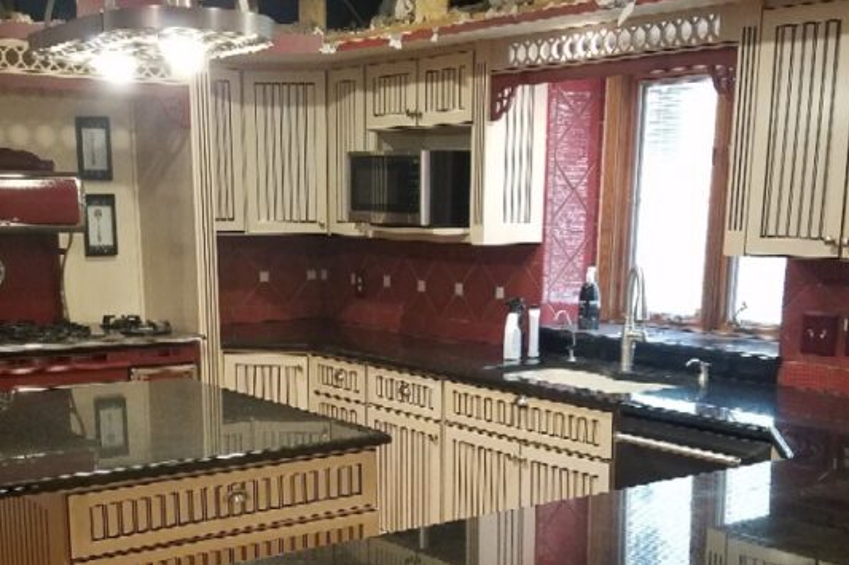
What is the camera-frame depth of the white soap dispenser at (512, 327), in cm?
490.2
